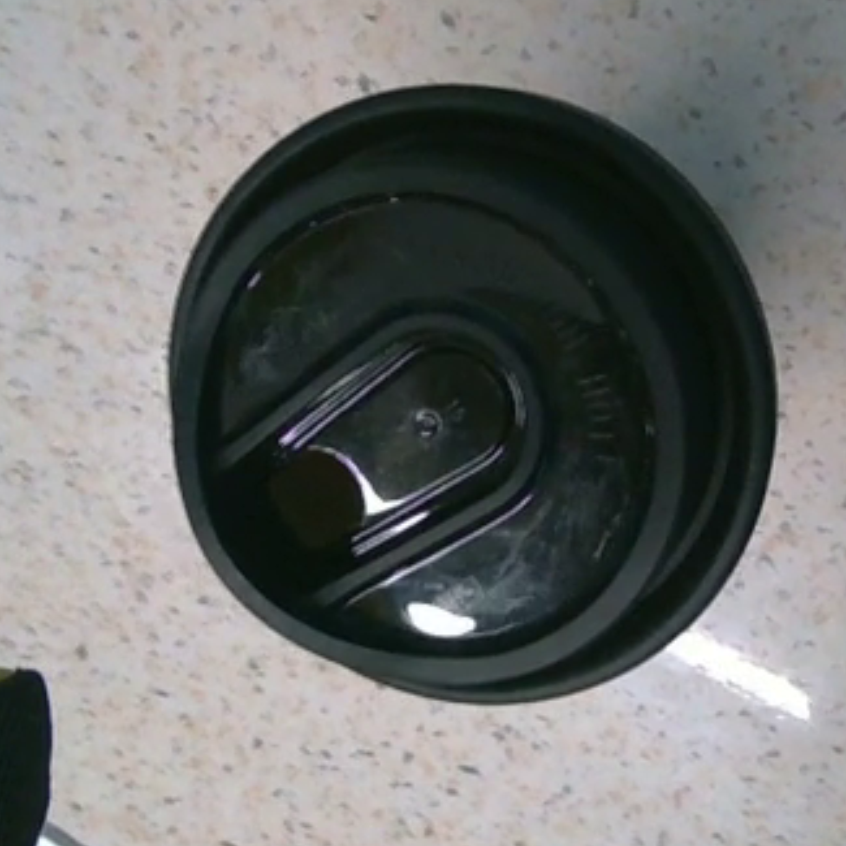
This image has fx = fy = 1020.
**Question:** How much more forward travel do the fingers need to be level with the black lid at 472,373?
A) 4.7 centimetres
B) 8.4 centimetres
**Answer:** A) 4.7 centimetres

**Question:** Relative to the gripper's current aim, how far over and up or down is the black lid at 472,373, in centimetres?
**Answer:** 0.8 centimetres to the left, 1.0 centimetres up

